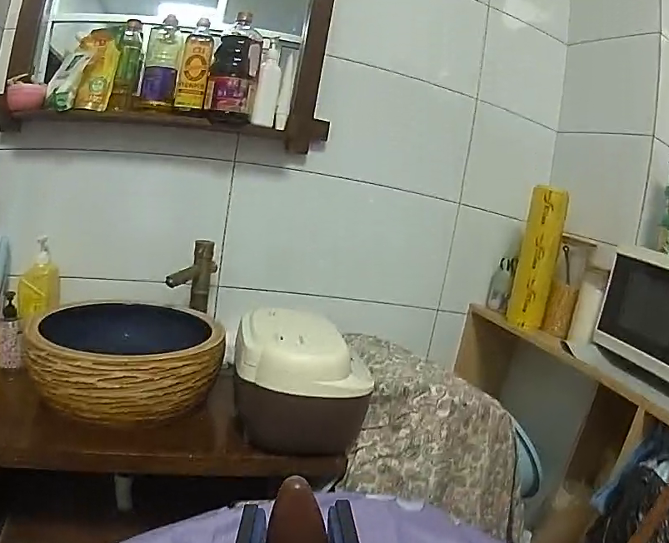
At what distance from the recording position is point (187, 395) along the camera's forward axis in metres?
0.812

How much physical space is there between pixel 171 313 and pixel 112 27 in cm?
64.9

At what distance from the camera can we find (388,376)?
99.5 cm

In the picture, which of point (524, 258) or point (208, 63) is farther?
point (524, 258)

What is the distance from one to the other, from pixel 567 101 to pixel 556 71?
0.321 feet

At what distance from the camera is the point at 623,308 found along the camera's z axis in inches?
39.14

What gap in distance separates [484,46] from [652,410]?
39.16 inches

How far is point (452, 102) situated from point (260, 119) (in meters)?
0.520

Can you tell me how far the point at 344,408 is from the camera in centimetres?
78.7

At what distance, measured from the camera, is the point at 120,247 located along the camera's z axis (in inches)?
42.95

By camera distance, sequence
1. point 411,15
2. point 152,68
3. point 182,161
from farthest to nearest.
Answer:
point 411,15 → point 182,161 → point 152,68

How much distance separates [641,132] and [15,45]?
1.457m

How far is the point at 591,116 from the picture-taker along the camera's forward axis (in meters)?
1.248

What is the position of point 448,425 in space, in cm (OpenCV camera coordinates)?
(20.9, 27.0, 87.3)

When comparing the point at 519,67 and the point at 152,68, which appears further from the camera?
the point at 519,67

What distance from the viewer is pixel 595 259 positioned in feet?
3.710

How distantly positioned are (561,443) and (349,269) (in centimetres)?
71.6

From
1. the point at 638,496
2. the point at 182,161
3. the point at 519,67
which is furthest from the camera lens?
the point at 519,67

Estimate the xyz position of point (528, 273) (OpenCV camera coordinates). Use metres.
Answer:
(0.477, -0.011, 1.203)

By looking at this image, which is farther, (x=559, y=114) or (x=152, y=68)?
(x=559, y=114)

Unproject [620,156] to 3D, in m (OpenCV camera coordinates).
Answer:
(0.724, -0.329, 1.146)

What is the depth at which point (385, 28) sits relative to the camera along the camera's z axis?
1181 millimetres

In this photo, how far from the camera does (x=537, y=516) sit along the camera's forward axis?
116.8 centimetres
